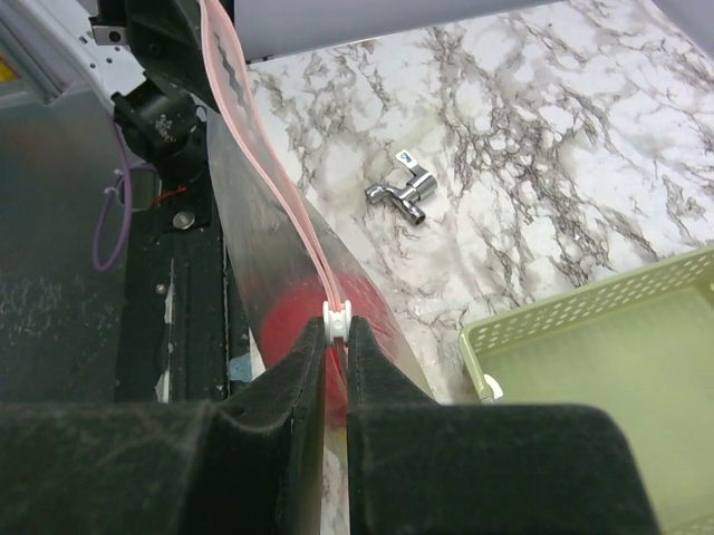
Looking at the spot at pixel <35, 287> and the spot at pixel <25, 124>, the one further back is the spot at pixel <25, 124>.
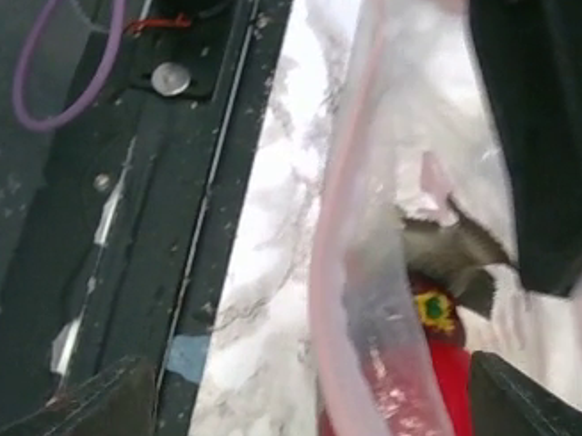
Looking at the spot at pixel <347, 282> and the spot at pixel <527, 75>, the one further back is the spot at pixel <347, 282>.
